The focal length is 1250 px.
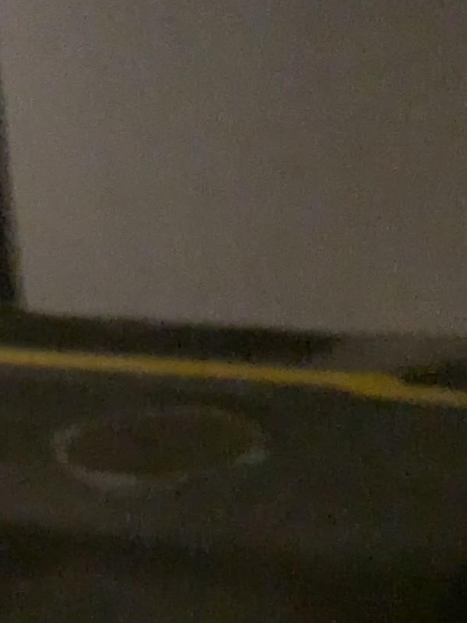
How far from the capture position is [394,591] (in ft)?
10.7

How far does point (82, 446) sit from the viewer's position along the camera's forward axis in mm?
4407

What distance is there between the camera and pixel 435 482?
157 inches

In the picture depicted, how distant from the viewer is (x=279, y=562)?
11.4 feet

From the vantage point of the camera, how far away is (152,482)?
4072mm
